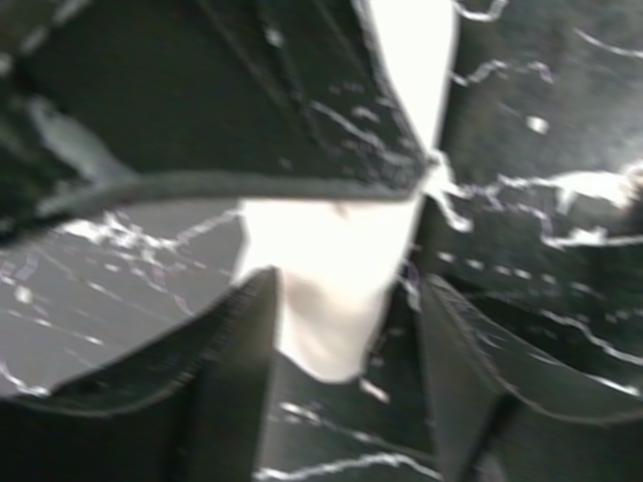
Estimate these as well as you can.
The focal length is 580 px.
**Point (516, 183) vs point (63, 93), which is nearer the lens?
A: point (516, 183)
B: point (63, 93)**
B

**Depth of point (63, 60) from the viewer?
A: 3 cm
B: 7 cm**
B

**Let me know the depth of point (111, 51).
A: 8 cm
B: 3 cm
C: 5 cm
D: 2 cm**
A

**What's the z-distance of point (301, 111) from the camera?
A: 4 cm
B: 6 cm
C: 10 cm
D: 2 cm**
C

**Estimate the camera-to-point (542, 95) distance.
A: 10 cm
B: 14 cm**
B

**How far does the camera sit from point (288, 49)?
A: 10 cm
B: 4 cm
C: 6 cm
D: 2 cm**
A

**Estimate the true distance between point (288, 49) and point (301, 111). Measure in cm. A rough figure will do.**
1 cm

